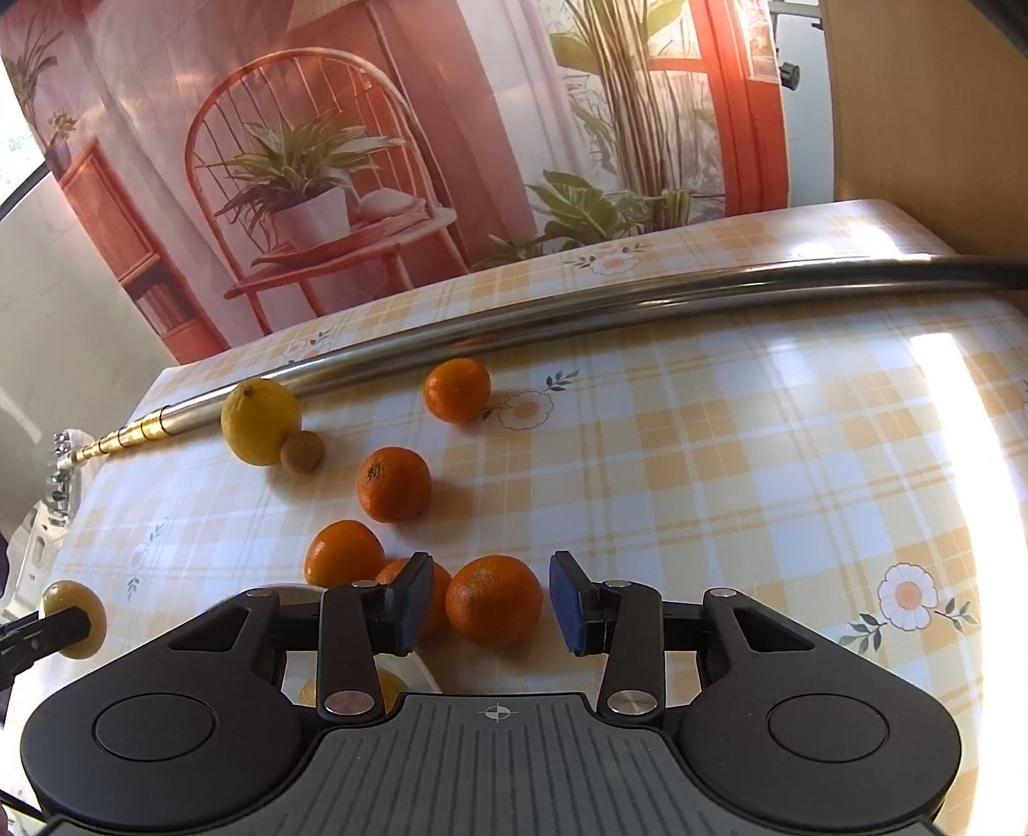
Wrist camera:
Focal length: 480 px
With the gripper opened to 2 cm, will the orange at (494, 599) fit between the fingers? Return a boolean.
false
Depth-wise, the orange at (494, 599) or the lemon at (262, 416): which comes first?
orange
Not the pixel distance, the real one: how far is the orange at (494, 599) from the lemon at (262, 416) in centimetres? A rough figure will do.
19
